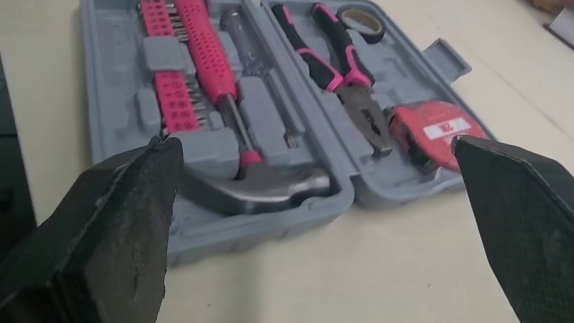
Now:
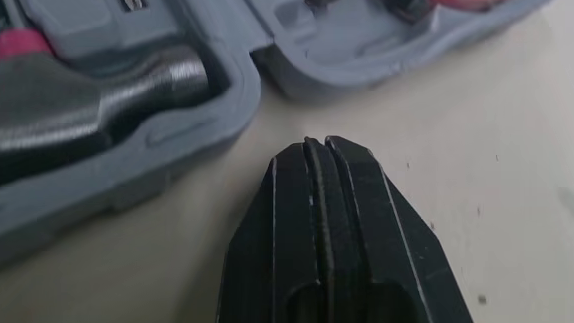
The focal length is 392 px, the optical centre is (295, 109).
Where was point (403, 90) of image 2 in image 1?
[418, 209]
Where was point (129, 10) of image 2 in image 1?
[290, 147]
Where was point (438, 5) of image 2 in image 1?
[440, 167]
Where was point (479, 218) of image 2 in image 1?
[454, 284]
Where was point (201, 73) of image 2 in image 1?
[328, 182]
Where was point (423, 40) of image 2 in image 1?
[430, 183]
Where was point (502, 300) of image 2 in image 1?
out of view
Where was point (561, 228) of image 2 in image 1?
[502, 300]
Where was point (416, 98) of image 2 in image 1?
[425, 215]
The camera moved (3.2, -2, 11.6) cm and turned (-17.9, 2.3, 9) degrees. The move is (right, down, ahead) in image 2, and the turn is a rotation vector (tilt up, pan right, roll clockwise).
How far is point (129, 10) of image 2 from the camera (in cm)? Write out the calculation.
Match in image 1: (290, 147)
Lens distortion: small
With the camera's turn undone = (290, 147) rotated by (17.9, -2.3, -9) degrees = (270, 25)
Shift in x = 270 - 129 = 141 px
Pixels from centre = 270 - 295 = -25 px
Depth = (focal length * move right - pixels from centre * move ahead) / shift = (392 * 3.2 - (-25) * 11.6) / 141 = (1254.4 - (-290)) / 141 = 1544.4 / 141 = 11.0 cm
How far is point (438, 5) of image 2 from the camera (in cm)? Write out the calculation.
Match in image 1: (440, 167)
Lens distortion: small
With the camera's turn undone = (440, 167) rotated by (17.9, -2.3, -9) degrees = (421, 22)
Shift in x = 421 - 438 = -17 px
Pixels from centre = 421 - 295 = 126 px
Depth = (focal length * move right - pixels from centre * move ahead) / shift = (392 * 3.2 - 126 * 11.6) / (-17) = (1254.4 - 1461.6) / (-17) = -207.2 / (-17) = 12.2 cm
